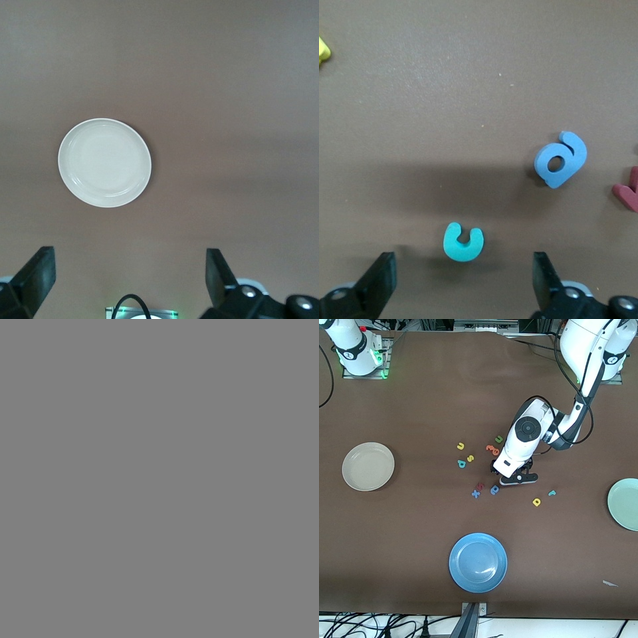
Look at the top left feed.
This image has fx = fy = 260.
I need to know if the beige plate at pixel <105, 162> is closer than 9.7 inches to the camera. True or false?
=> False.
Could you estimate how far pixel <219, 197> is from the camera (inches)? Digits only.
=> 23.1
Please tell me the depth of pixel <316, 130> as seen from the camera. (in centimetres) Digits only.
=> 54.0
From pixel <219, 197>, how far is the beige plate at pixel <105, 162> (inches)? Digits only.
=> 10.5
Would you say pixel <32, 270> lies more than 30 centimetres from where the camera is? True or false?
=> False.
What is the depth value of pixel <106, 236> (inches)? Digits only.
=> 24.4
